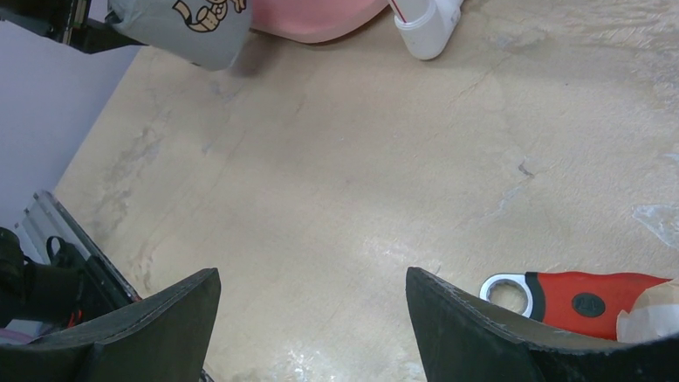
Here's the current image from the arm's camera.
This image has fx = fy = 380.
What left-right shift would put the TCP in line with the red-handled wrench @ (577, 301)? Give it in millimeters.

right: 143

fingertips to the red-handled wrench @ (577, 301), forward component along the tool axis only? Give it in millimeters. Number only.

19

